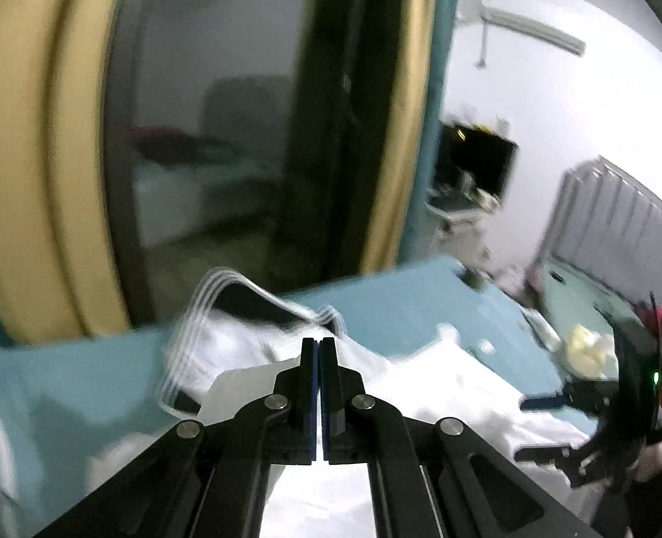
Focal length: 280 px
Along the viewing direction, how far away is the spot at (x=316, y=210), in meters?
around 1.154 m
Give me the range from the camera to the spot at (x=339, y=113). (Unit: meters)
around 0.933 m
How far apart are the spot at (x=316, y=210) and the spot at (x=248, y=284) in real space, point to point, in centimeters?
around 90.4 cm
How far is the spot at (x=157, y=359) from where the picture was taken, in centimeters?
around 29.0 cm
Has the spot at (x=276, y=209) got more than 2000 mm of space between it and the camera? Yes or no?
no
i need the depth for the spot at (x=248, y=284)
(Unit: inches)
around 11.3 in
